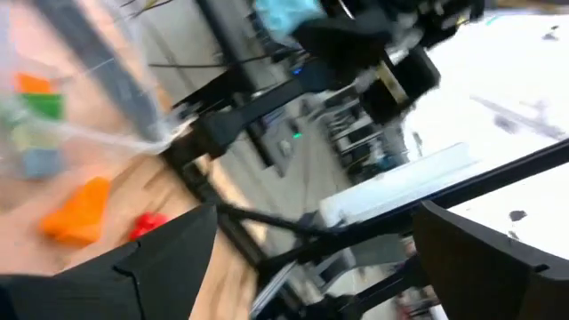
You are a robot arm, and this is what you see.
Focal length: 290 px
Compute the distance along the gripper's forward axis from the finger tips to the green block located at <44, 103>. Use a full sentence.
The forward distance from the fingertips along the tool axis to the green block located at <44, 103> is 0.276 metres.
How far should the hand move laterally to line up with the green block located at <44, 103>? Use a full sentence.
Compared with the fingertips, the green block located at <44, 103> sits off to the side by 0.325 metres left.
